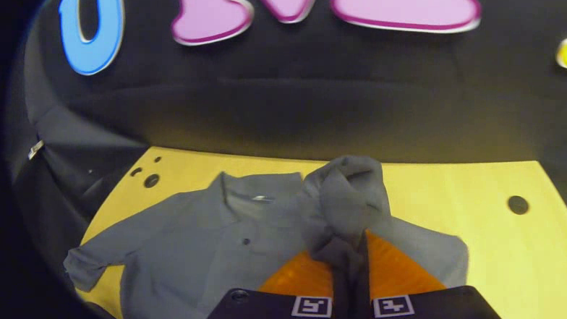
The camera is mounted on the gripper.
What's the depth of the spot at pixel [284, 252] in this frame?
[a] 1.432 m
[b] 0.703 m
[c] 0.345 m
[c] 0.345 m
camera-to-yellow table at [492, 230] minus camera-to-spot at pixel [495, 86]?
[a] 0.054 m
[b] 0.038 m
[a] 0.054 m
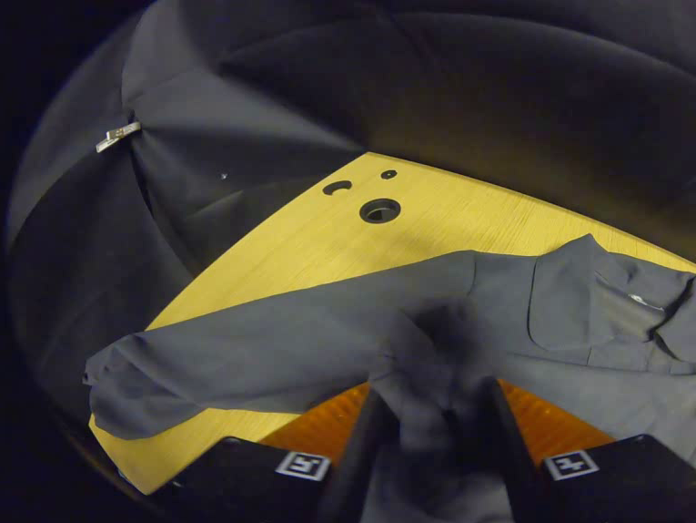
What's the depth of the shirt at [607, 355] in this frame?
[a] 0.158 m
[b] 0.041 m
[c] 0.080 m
[a] 0.158 m
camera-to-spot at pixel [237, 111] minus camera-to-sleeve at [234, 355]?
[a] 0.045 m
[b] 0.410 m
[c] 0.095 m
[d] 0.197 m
[d] 0.197 m
